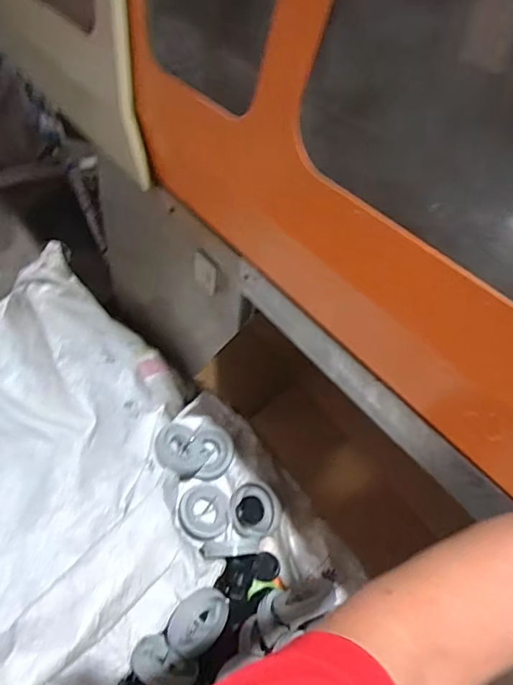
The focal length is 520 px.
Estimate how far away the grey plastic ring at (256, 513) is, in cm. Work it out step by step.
Endpoints: (254, 483), (254, 536)
Actual size ≈ 13.2 cm
Size in the image = 536 - 483 = 53 px
Depth = focal length * actual size / size in the image = 520 * 13.2 / 53 = 129.5 cm
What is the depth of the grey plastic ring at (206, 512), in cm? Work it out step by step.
Endpoints: (202, 484), (202, 541)
Actual size ≈ 14.2 cm
Size in the image = 541 - 484 = 57 px
Depth = focal length * actual size / size in the image = 520 * 14.2 / 57 = 129.5 cm
